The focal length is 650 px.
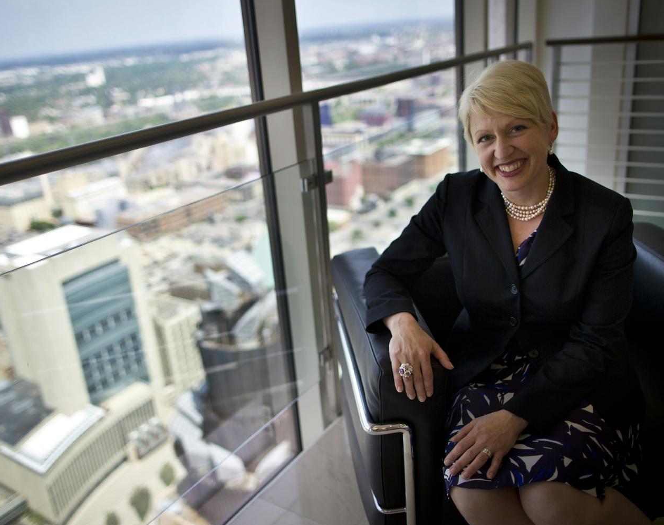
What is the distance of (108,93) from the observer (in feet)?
8.43

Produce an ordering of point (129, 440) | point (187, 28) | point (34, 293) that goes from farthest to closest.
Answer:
1. point (187, 28)
2. point (129, 440)
3. point (34, 293)

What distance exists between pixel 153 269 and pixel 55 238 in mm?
255

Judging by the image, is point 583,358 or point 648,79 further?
point 648,79

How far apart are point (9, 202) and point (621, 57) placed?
4.06 metres

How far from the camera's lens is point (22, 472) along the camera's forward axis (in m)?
1.32

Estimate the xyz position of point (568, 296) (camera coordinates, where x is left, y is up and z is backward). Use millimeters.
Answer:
(-544, -78, -1497)

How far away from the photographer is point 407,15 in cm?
392

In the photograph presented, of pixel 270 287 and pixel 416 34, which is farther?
pixel 416 34

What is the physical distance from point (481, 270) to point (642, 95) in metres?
3.51

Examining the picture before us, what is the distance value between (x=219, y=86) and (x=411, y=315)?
5.24 ft

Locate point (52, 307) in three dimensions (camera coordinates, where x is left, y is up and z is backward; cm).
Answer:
(59, -10, -136)

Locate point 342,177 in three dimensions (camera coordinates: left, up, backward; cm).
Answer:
(-4, 33, -253)

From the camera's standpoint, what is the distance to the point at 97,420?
149 centimetres

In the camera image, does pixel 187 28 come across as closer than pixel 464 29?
Yes

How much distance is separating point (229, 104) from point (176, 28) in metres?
0.38

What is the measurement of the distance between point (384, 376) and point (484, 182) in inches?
23.3

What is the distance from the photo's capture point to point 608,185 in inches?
183

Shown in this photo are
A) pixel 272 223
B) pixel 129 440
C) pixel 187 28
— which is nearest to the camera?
pixel 129 440

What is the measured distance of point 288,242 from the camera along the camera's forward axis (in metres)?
2.17

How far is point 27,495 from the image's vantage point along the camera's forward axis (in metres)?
1.34

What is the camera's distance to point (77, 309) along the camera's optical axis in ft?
4.67

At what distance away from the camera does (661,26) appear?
4294mm
